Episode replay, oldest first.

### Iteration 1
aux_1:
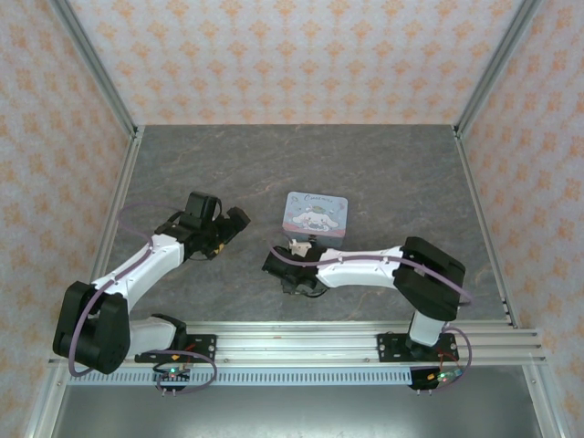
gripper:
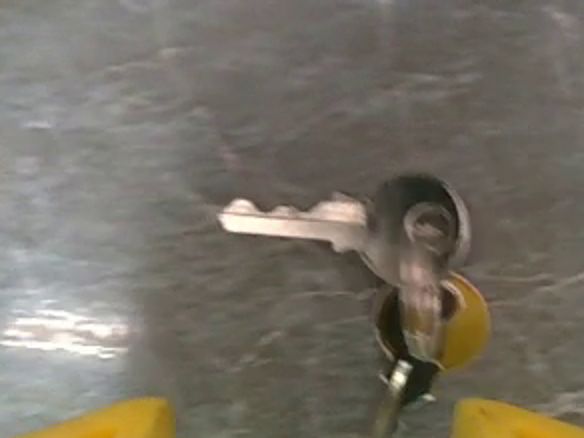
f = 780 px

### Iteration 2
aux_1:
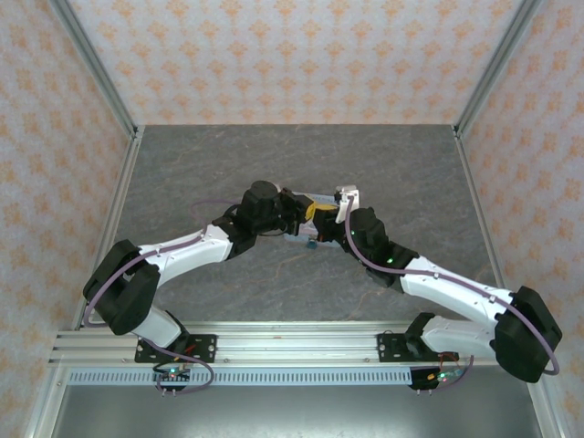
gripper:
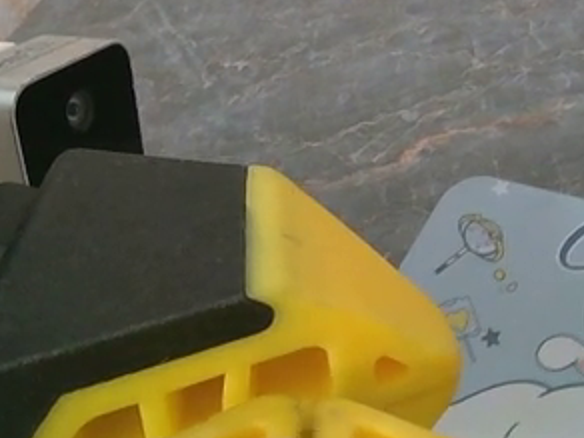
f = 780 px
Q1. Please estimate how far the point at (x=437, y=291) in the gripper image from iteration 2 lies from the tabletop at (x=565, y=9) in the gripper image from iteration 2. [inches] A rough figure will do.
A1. approx 9 inches

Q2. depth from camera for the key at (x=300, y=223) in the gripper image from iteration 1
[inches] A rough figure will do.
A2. About 4 inches from the camera.

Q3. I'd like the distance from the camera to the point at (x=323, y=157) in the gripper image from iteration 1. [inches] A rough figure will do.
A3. Around 4 inches.

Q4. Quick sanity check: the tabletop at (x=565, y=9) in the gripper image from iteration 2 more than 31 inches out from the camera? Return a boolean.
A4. False

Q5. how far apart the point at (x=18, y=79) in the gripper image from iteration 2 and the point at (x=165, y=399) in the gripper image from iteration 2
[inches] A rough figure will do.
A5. Roughly 4 inches.

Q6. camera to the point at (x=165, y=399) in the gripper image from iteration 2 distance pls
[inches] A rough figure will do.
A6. 4 inches or so.

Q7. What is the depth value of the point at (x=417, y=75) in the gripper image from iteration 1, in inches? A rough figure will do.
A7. Estimated at 4 inches.

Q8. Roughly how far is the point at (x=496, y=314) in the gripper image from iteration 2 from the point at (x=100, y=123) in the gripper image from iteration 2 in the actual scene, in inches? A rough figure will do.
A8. Somewhere around 5 inches.

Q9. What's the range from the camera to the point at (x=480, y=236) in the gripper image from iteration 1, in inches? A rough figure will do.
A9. It's about 4 inches away.

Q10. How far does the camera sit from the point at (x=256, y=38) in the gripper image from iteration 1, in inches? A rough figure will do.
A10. The camera is 4 inches from the point at (x=256, y=38) in the gripper image from iteration 1.

